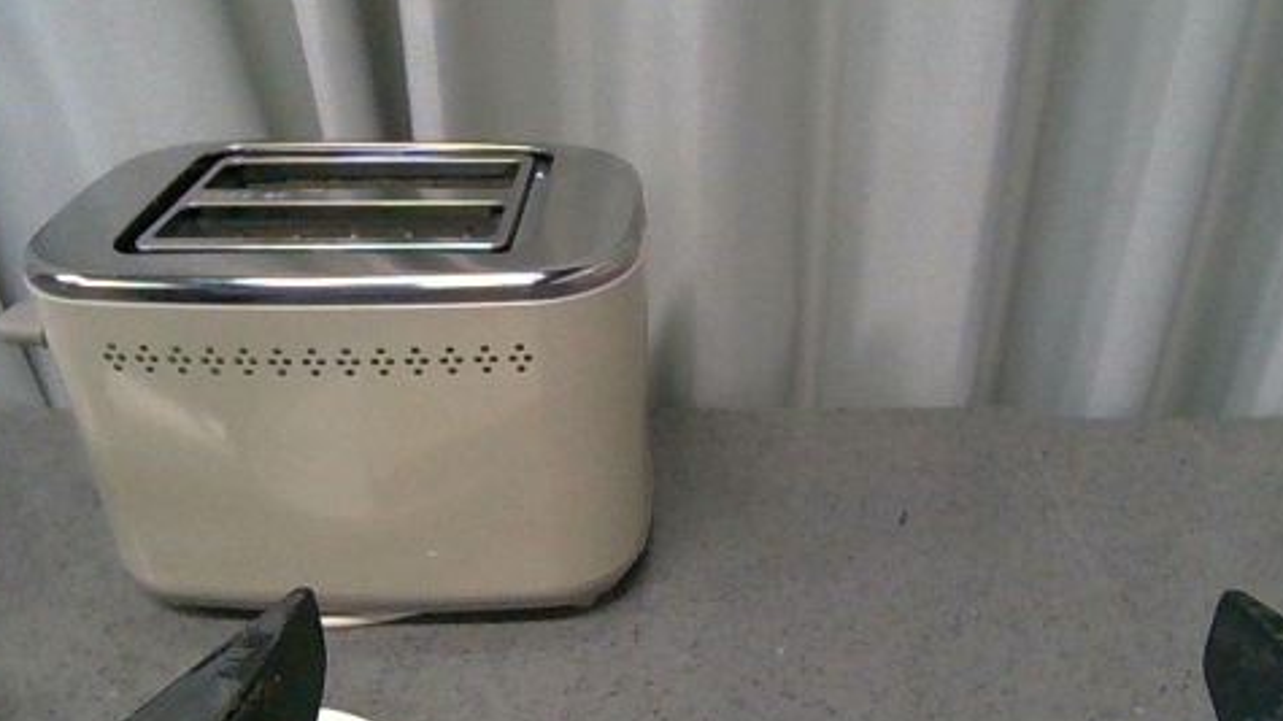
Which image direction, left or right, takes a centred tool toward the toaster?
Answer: left
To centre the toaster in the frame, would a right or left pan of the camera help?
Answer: left
